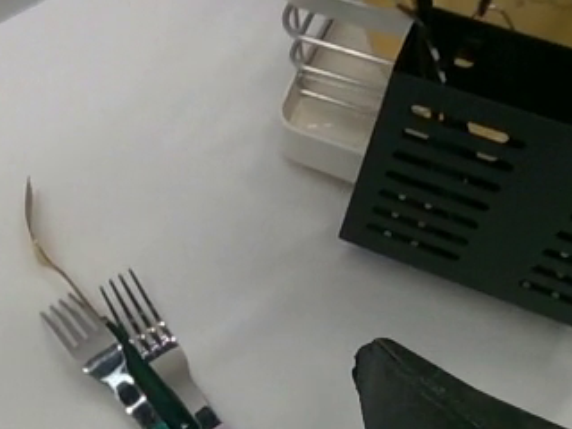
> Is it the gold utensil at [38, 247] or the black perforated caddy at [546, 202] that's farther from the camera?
The gold utensil
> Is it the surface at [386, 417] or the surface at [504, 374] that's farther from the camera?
The surface at [504, 374]
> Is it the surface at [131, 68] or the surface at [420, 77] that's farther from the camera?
The surface at [131, 68]
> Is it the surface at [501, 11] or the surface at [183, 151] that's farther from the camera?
The surface at [183, 151]
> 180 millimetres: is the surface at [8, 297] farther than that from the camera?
Yes
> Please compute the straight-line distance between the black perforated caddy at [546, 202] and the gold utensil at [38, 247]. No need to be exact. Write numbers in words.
Two hundred seventy-four millimetres
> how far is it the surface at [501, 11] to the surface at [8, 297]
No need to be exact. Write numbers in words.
Three hundred nine millimetres
